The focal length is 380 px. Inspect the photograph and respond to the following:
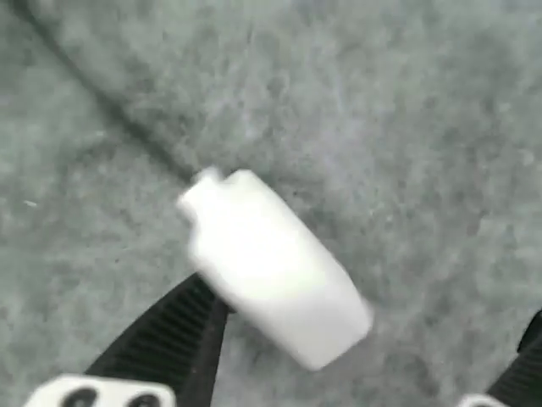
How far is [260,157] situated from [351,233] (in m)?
0.038

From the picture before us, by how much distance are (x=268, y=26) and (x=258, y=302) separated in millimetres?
75

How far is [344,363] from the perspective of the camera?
135mm

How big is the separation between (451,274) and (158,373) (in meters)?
0.100

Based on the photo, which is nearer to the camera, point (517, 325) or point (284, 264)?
point (284, 264)

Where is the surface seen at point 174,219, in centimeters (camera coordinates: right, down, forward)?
(-3.1, 0.4, 11.3)

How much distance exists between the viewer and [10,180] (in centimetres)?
10.3

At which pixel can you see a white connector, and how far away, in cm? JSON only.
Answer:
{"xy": [271, 267], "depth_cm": 10.6}

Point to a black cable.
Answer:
(111, 105)

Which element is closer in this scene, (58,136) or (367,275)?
(58,136)

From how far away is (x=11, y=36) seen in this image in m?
0.095

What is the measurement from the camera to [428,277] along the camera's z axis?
0.131m

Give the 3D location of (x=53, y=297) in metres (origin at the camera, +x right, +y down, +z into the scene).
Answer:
(-0.067, 0.028, 0.113)

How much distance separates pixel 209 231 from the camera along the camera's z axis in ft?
0.346

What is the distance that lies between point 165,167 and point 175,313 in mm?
40

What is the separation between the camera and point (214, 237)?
0.105 m

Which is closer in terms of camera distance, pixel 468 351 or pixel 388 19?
pixel 388 19

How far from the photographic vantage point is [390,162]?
0.119 meters

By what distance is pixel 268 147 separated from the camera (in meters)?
0.112
